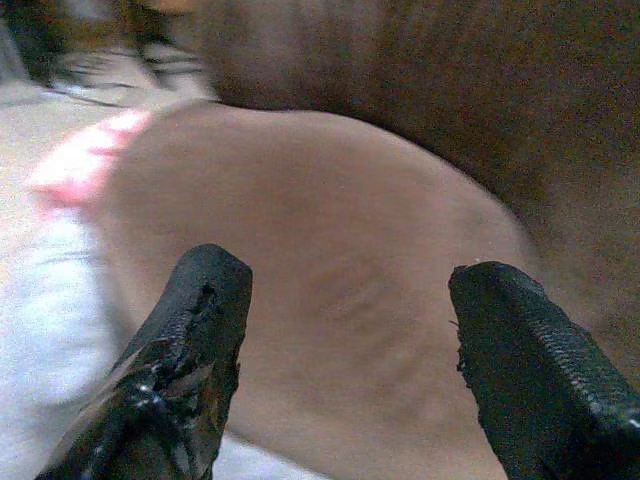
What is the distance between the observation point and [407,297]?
0.409 meters

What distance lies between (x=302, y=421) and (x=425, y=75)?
0.531 meters

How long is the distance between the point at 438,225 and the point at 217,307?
464 mm

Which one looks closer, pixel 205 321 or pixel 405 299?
pixel 205 321

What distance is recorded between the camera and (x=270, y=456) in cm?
33.3

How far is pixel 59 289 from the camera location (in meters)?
0.426

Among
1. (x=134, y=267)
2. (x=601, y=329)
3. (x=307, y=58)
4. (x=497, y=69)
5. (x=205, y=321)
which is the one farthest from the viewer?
(x=307, y=58)

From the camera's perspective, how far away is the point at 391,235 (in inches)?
18.52

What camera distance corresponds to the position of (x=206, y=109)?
2.319 ft

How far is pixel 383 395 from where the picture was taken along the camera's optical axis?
347mm

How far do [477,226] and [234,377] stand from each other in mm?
503

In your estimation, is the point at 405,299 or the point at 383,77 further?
the point at 383,77

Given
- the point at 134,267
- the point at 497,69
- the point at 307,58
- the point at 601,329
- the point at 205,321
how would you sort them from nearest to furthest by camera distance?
1. the point at 205,321
2. the point at 601,329
3. the point at 134,267
4. the point at 497,69
5. the point at 307,58

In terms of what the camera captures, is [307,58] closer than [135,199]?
No

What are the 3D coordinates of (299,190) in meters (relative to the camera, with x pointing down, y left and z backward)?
(-0.058, 0.026, -0.507)

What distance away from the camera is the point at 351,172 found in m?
0.562

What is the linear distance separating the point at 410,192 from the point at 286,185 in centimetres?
16.9

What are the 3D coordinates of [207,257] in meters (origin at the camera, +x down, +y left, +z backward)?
(0.004, 0.025, -0.089)

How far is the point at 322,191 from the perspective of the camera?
0.512 meters

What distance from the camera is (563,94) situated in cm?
48.6

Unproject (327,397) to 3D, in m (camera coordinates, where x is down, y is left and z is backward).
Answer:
(0.136, -0.006, -0.343)

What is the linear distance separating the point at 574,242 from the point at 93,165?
672 mm

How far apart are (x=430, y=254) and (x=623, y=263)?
0.601 feet
